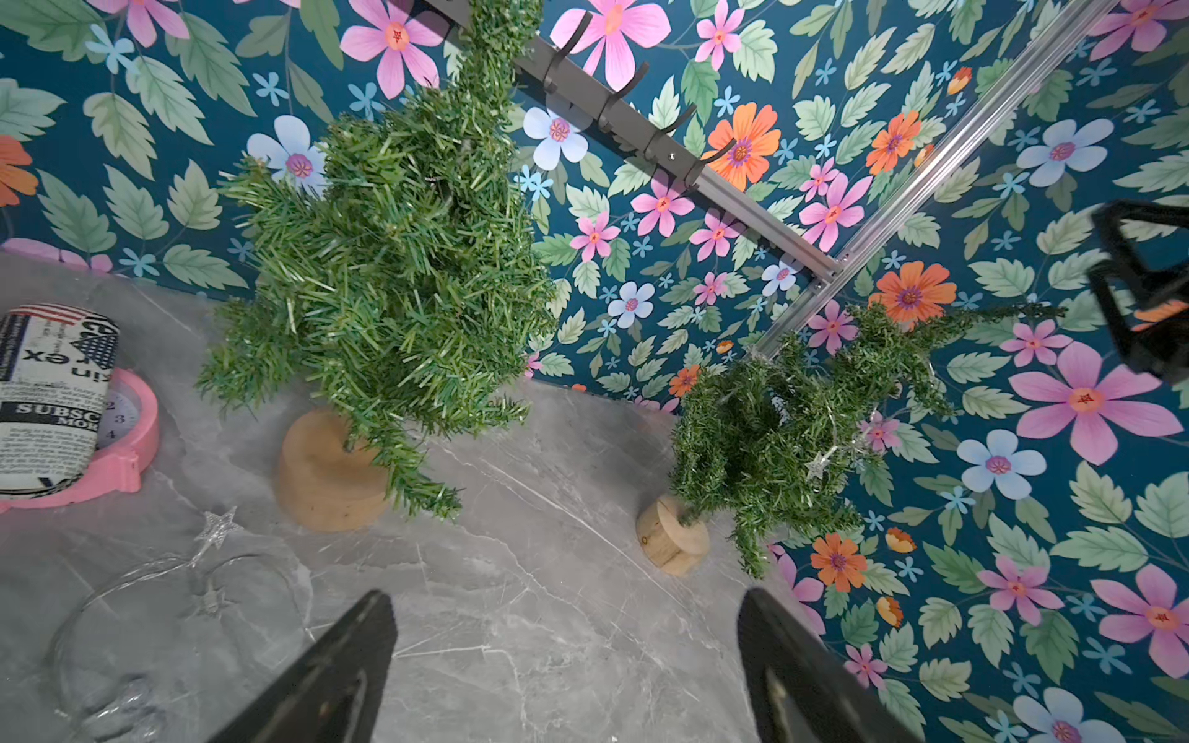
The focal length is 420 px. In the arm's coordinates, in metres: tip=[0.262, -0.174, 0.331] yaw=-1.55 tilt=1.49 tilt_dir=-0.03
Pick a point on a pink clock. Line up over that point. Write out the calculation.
Pink clock: pixel (122, 417)
Where the gripper would land: below the image
Error right in the image ≈ -0.252 m
Error up in the image ≈ 0.208 m
Image right, in the arm's axes = (cos(yaw), sin(yaw)) = (cos(-1.55), sin(-1.55)) = (0.021, -1.000)
Image up, in the arm's axes = (-sin(yaw), cos(yaw)) = (1.000, 0.021)
Move = error right × image right + error up × image up = -0.252 × (0.021, -1.000) + 0.208 × (1.000, 0.021) = (0.203, 0.256) m
New position = tip + move = (0.262, -0.174) + (0.203, 0.256) = (0.465, 0.082) m
Length of the move = √(0.203² + 0.256²) = 0.327 m
Lined up to begin with (within 0.02 m)? 0.327 ≥ 0.02, so no
